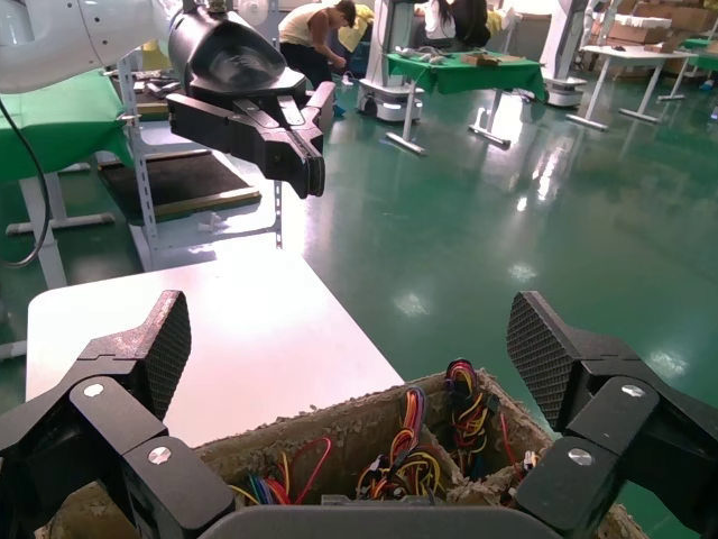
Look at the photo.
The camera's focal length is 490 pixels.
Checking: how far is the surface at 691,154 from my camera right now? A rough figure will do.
~4.0 m
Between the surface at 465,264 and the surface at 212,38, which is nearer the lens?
the surface at 212,38
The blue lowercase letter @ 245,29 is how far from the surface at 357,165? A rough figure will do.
not in view
